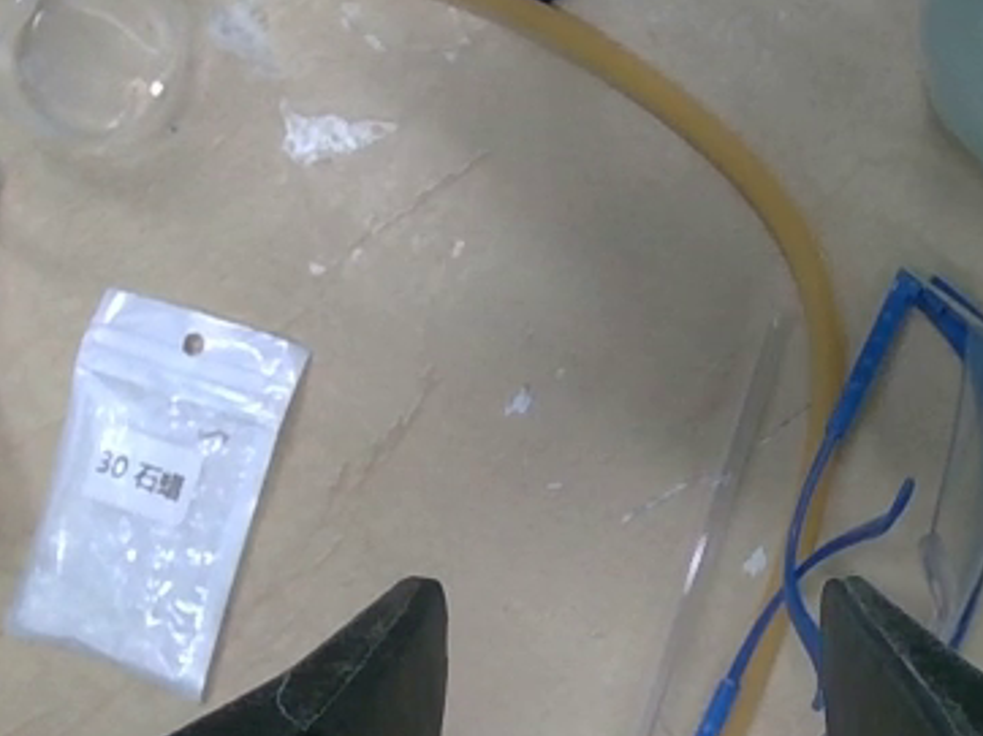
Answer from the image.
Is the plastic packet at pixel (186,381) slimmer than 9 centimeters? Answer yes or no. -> yes
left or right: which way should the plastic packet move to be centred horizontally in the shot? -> right
